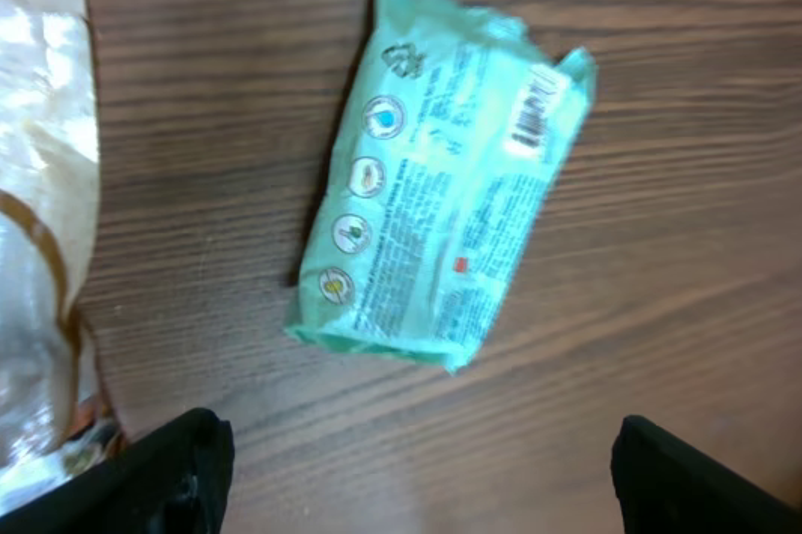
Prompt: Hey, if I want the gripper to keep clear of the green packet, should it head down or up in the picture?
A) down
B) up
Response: A)

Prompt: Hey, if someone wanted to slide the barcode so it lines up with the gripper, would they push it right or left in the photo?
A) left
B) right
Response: A)

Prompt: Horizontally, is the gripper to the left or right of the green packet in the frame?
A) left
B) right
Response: A)

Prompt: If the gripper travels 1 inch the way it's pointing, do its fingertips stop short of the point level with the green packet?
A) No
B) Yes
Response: B)

